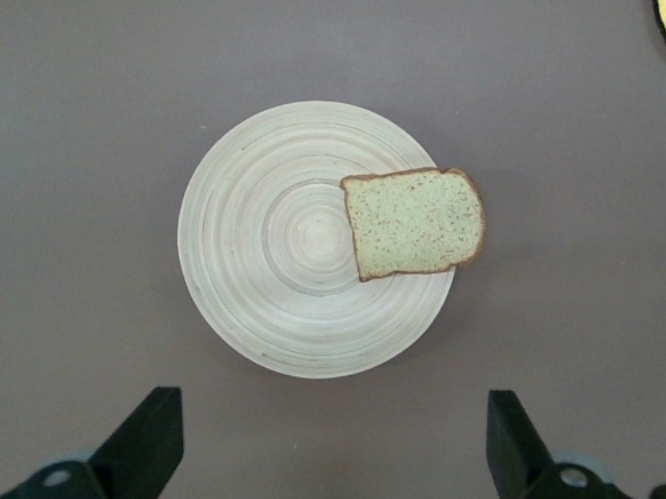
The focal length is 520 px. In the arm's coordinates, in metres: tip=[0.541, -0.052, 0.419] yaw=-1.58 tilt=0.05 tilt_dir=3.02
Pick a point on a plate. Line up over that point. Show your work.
Plate: at (266, 242)
Going straight down, the gripper lands at: (362, 214)
Error right in the picture ≈ -0.108 m
Error up in the picture ≈ -0.032 m
Picture right, in the arm's axes = (cos(yaw), sin(yaw)) = (cos(-1.58), sin(-1.58)) = (-0.009, -1.000)
Picture up, in the arm's axes = (-sin(yaw), cos(yaw)) = (1.000, -0.009)
Move = error right · picture right + error up · picture up = -0.108 · (-0.009, -1.000) + (-0.032) · (1.000, -0.009) = (-0.031, 0.108) m
Target = tip + move = (0.541, -0.052) + (-0.031, 0.108) = (0.510, 0.056) m
Distance to move = √((-0.031)² + 0.108²) = 0.112 m
Already lined up (within 0.02 m)? 0.112 ≥ 0.02, so no
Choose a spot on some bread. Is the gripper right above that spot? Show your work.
Bread: at (417, 219)
Going straight down, the gripper lands at: (362, 214)
Error right in the picture ≈ 0.057 m
Error up in the picture ≈ -0.003 m
Picture right, in the arm's axes = (cos(yaw), sin(yaw)) = (cos(-1.58), sin(-1.58)) = (-0.009, -1.000)
Picture up, in the arm's axes = (-sin(yaw), cos(yaw)) = (1.000, -0.009)
Move = error right · picture right + error up · picture up = 0.057 · (-0.009, -1.000) + (-0.003) · (1.000, -0.009) = (-0.004, -0.057) m
Target = tip + move = (0.541, -0.052) + (-0.004, -0.057) = (0.537, -0.109) m
Distance to move = √((-0.004)² + (-0.057)²) = 0.057 m
Lined up (within 0.02 m)? 0.057 ≥ 0.02, so no
